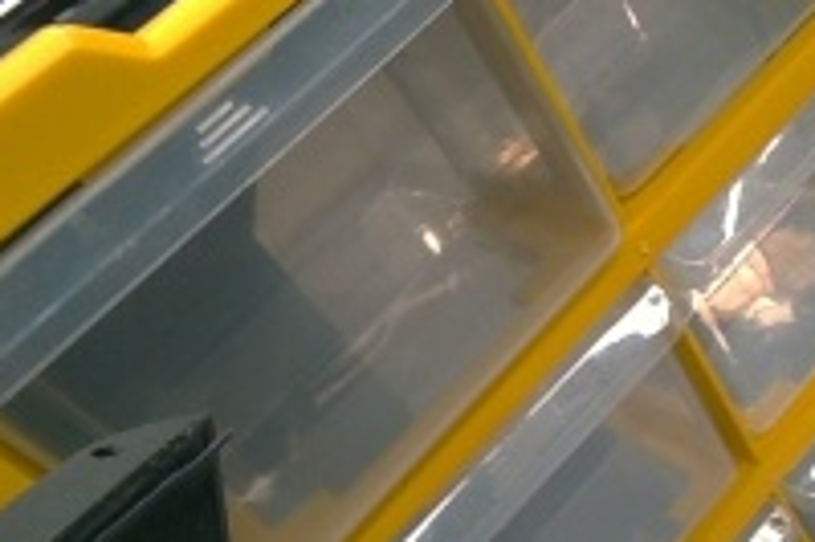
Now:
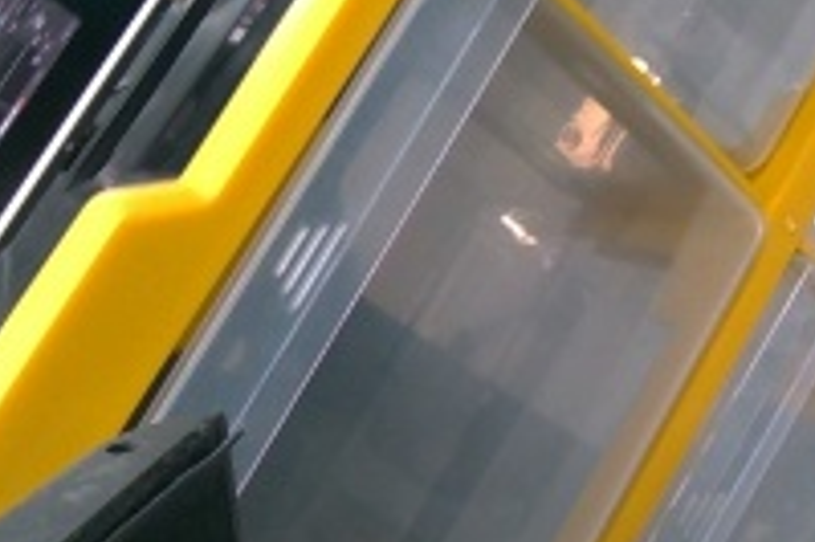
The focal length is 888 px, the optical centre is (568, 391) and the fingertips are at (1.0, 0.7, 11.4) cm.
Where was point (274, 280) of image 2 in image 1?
[195, 134]
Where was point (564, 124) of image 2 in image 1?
[486, 135]
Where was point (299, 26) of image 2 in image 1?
out of view
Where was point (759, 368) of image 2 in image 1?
[590, 362]
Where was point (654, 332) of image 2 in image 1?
[505, 309]
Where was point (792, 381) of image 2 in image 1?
[614, 378]
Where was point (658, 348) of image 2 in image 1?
[504, 322]
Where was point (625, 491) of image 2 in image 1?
[443, 436]
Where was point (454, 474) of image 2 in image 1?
[296, 402]
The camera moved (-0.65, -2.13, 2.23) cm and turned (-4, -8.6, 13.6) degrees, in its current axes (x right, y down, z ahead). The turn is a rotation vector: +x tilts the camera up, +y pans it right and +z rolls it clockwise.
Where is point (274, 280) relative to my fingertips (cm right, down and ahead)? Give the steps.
Match in image 1: (195, 134)
Lens distortion: small
With the camera's turn undone = (195, 134) rotated by (4, 8.6, -13.6) degrees = (283, 159)
Shift in y = 159 − 280 = -121 px
Pixels from centre = 159 − 391 = -232 px
Depth = (focal length × move down − pixels from centre × move ahead) ÷ shift = (888 × (-2.13) − (-232) × 2.23) ÷ (-121) = (-1891.44 − (-517.36)) ÷ (-121) = -1374.08 ÷ (-121) = 11.4 cm
Right of the camera = (x − centre x) × depth ÷ focal length = (274 − 568) × 11.4 ÷ 888 = -3.8 cm
Down from the camera = (y − centre y) × depth ÷ focal length = (280 − 391) × 11.4 ÷ 888 = -1.4 cm
Offset = (right, down, depth) − fingertips = (-3.8, -1.4, 11.4) − (1.0, 0.7, 11.4) = (-4.8, -2.1, 0.0) cm
Is that point where the fingertips would close? no
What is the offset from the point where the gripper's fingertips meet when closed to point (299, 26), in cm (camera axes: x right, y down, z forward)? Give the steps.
Match in image 1: out of view, so can't triangulate
Estimated depth ≈ 12.3 cm
Right of the camera = (x − centre x) × depth ÷ focal length = (299 − 568) × 12.3 ÷ 888 = -3.7 cm
Down from the camera = (y − centre y) × depth ÷ focal length = (26 − 391) × 12.3 ÷ 888 = -5.1 cm
Offset = (right, down, depth) − fingertips = (-3.7, -5.1, 12.3) − (1.0, 0.7, 11.4) = (-4.7, -5.8, 0.9) cm
Is that point where the fingertips would close? no
